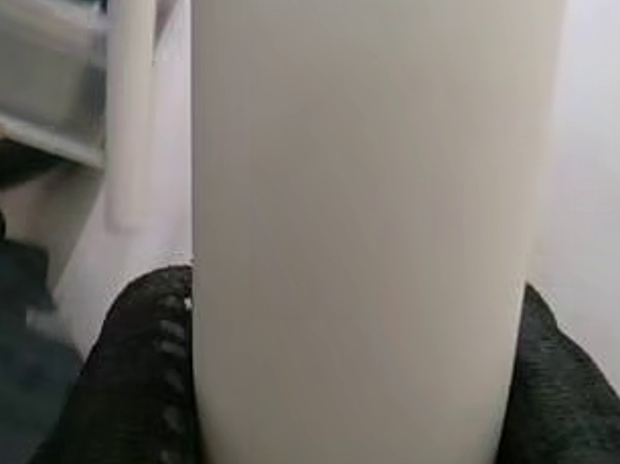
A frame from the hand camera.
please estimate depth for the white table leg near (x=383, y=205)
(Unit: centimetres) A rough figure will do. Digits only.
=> 6
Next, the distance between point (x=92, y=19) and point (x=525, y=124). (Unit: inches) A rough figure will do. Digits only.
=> 33
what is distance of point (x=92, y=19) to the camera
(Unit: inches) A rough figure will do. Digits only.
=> 33
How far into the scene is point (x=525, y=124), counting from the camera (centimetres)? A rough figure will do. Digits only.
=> 6
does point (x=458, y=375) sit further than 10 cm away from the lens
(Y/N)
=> N
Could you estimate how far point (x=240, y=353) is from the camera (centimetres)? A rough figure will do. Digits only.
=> 6
